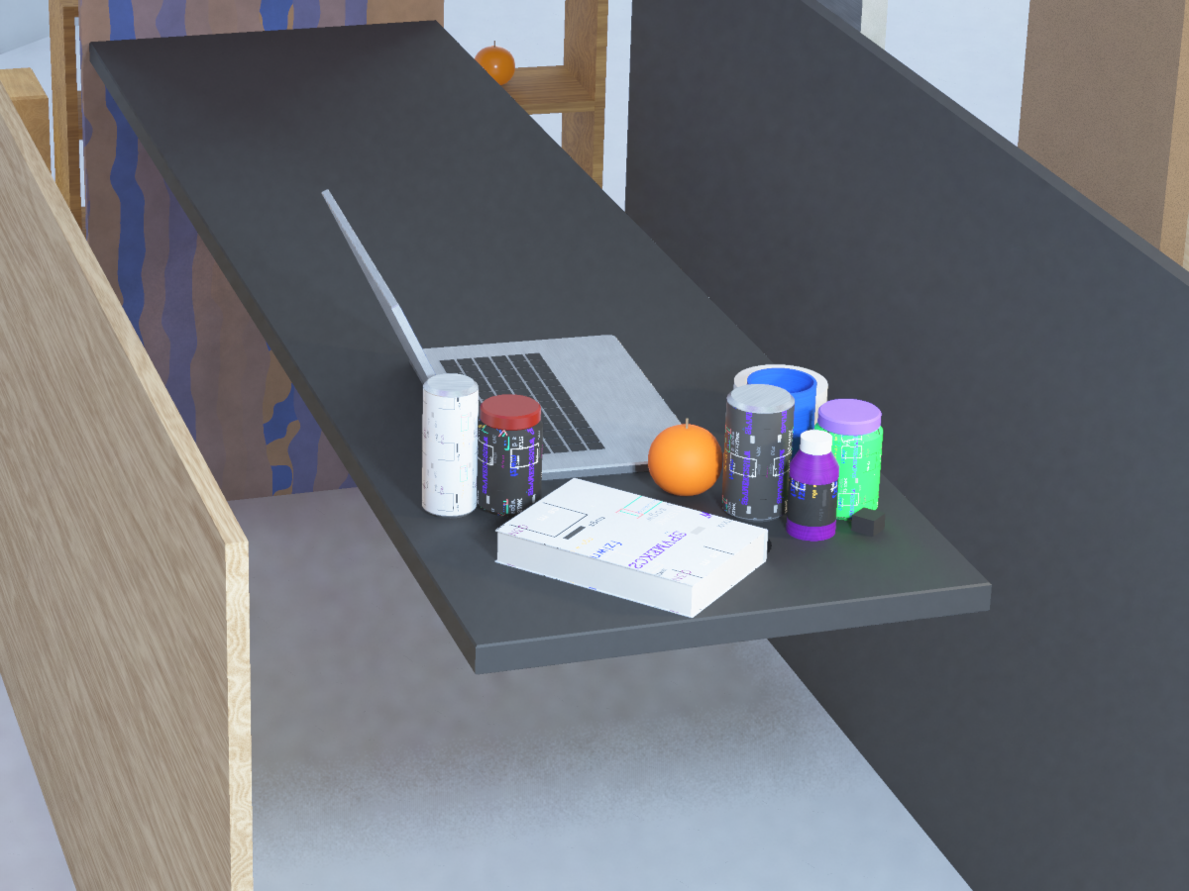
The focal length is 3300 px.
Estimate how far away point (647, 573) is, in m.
3.04
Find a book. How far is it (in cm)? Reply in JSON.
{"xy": [632, 546], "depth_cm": 308.3}
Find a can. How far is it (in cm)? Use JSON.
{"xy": [757, 452], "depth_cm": 318.8}
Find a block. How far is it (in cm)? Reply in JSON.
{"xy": [868, 522], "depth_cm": 319.6}
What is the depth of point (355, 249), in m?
3.35
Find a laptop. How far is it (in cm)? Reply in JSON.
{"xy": [561, 374], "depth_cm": 352.3}
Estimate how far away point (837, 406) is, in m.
3.22
